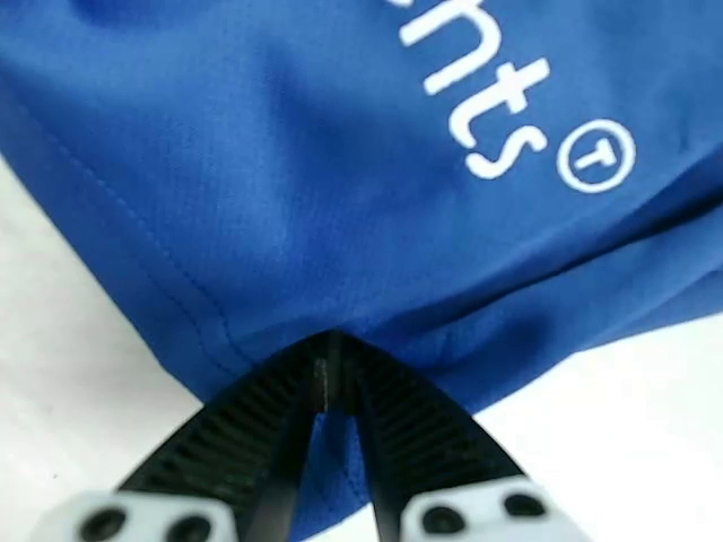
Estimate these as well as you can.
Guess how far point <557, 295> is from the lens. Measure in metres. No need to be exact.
0.13 m
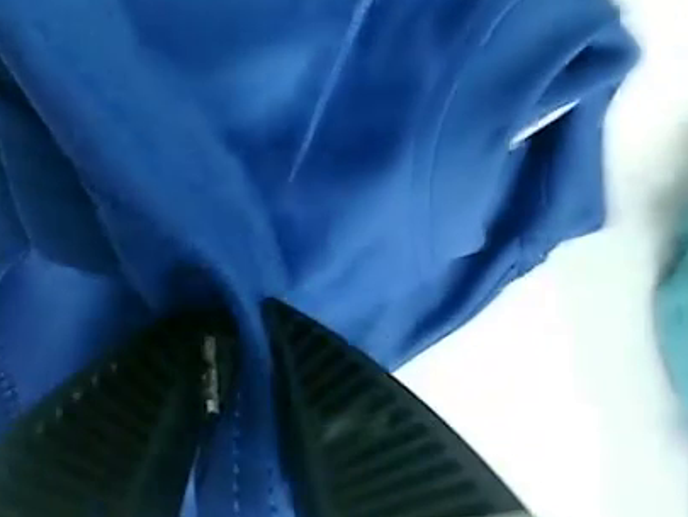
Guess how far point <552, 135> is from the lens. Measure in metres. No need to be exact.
0.19 m
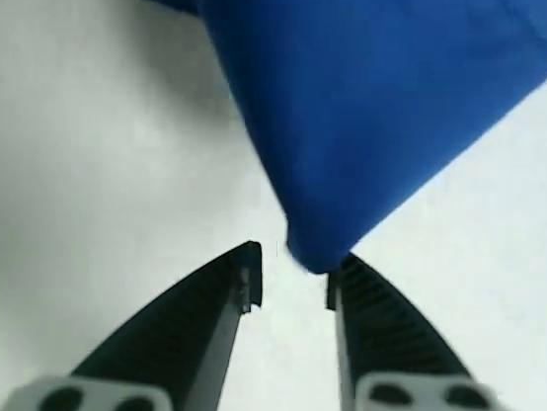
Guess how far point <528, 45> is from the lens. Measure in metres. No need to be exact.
0.14 m
